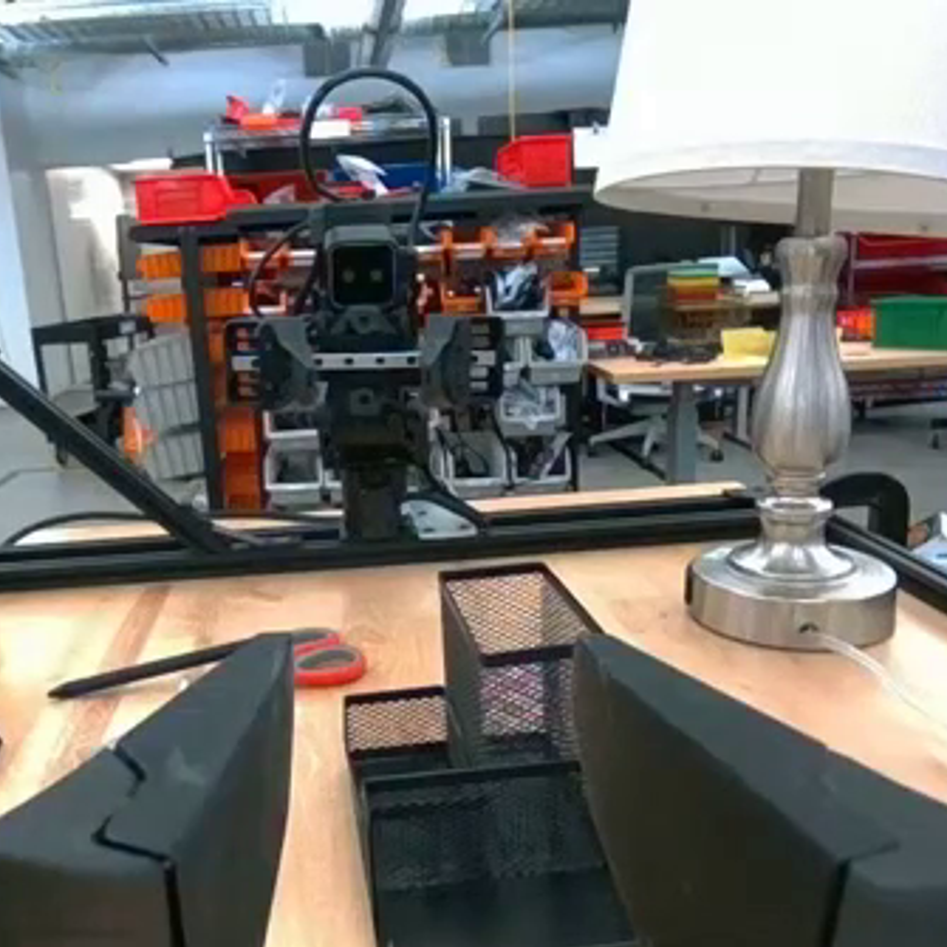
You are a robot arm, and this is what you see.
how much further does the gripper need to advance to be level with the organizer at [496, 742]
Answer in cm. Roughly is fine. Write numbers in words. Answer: Twenty-two centimetres
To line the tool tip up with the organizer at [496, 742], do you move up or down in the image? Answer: Down
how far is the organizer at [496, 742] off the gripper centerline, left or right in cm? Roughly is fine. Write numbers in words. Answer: Right by five centimetres
